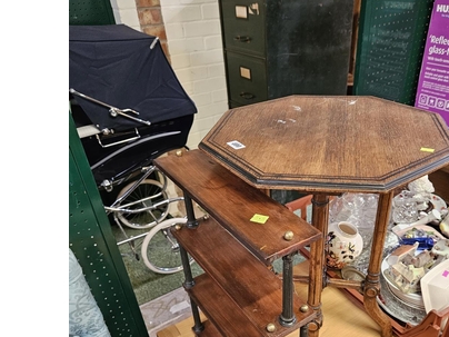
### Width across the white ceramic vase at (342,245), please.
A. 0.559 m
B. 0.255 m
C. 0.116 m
C. 0.116 m

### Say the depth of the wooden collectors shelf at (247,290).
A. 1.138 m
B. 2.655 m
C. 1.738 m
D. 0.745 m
A. 1.138 m

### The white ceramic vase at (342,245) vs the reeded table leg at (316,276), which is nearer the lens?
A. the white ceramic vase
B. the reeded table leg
B. the reeded table leg

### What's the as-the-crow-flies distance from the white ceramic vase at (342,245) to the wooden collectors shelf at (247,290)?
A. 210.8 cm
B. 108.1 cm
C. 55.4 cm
C. 55.4 cm

